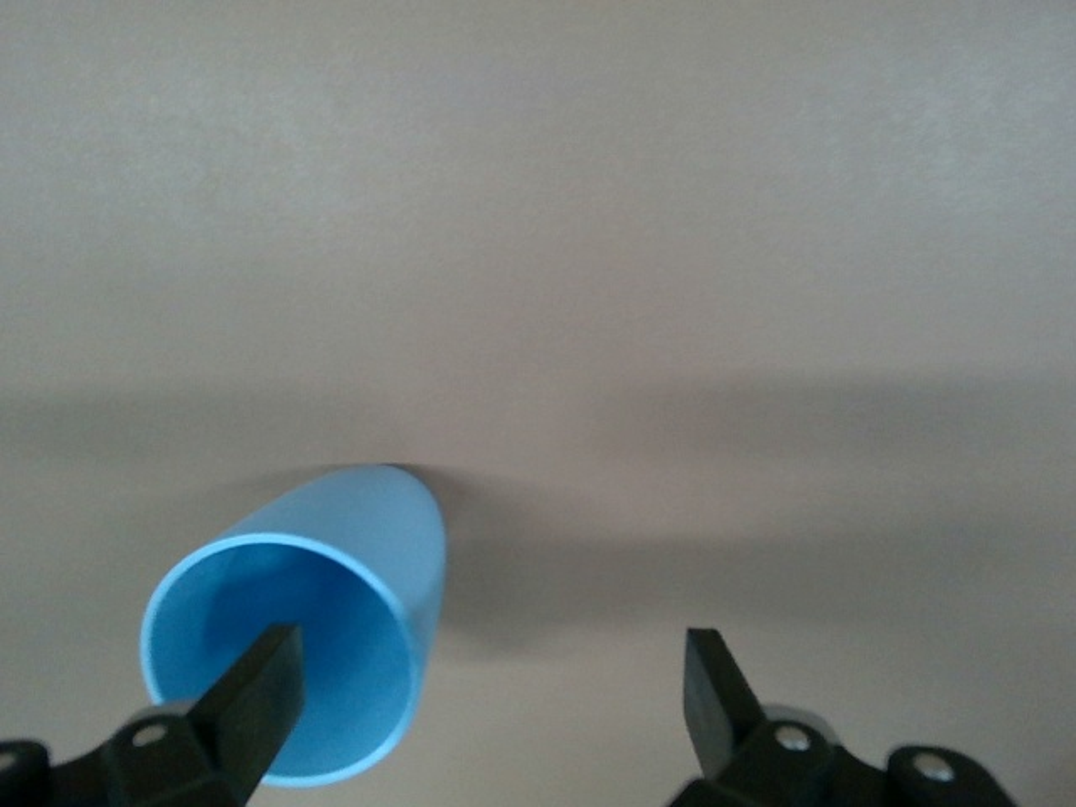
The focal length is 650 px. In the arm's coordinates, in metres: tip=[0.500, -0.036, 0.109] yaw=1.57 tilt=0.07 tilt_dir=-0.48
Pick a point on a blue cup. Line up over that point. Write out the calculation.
Blue cup: pixel (342, 559)
Where the gripper would land: (522, 499)
Gap right in the picture ~ -0.044 m
Gap up in the picture ~ 0.016 m, ignoring height (the point only appears below the landing spot because of the viewpoint)
Picture right, in the arm's axes = (cos(yaw), sin(yaw)) = (cos(1.57), sin(1.57)) = (0.001, 1.000)
Picture up, in the arm's axes = (-sin(yaw), cos(yaw)) = (-1.000, 0.001)
Move = gap right * picture right + gap up * picture up = -0.044 * (0.001, 1.000) + 0.016 * (-1.000, 0.001) = (-0.016, -0.044) m
New position = tip + move = (0.500, -0.036) + (-0.016, -0.044) = (0.484, -0.080) m
Distance to move = sqrt((-0.016)**2 + (-0.044)**2) = 0.047 m
Already lined up (within 0.02 m)? 0.047 >= 0.02, so no
